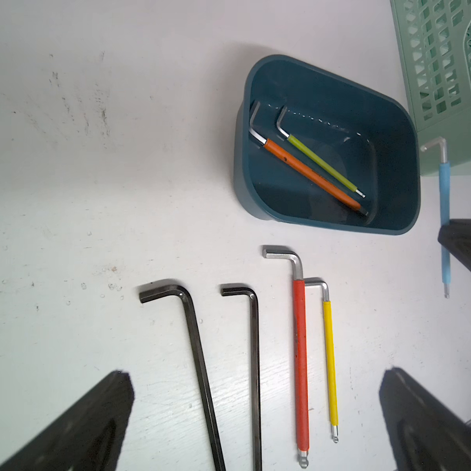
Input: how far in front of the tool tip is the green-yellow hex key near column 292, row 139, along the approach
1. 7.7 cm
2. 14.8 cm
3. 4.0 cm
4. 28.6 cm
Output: 4. 28.6 cm
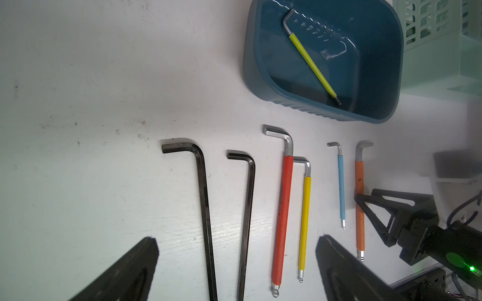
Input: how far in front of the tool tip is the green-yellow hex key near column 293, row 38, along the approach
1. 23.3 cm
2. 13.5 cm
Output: 1. 23.3 cm
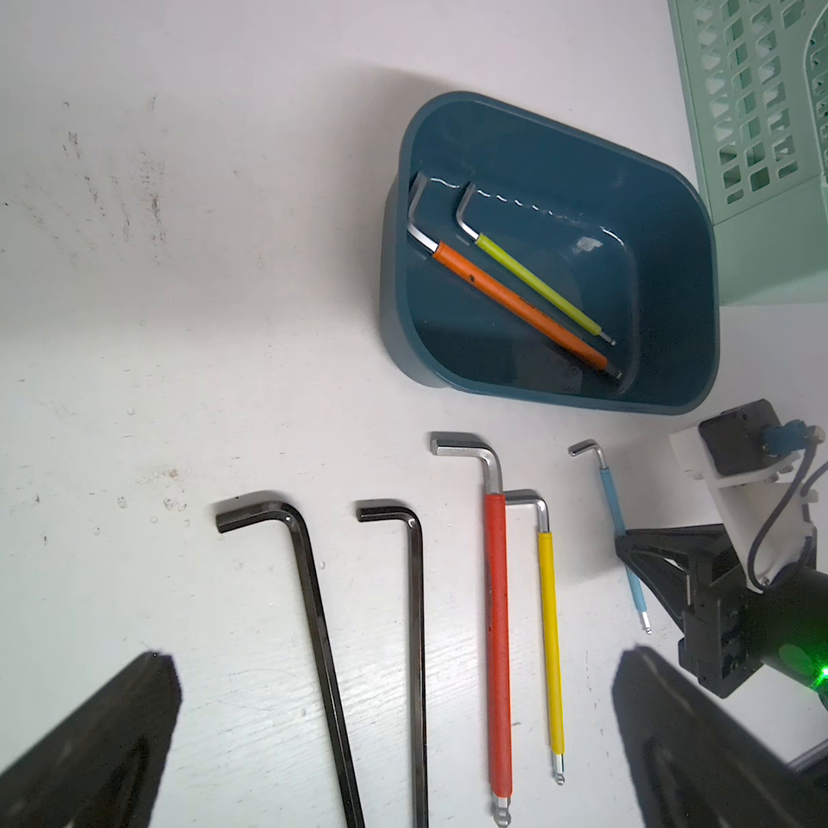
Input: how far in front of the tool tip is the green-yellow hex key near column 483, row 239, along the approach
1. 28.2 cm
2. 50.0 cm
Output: 1. 28.2 cm
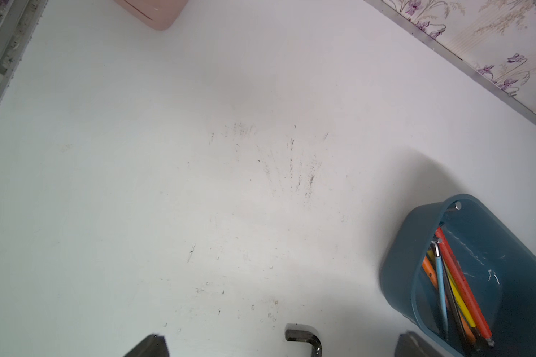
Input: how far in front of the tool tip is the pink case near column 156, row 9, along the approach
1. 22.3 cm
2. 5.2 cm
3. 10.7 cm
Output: 1. 22.3 cm
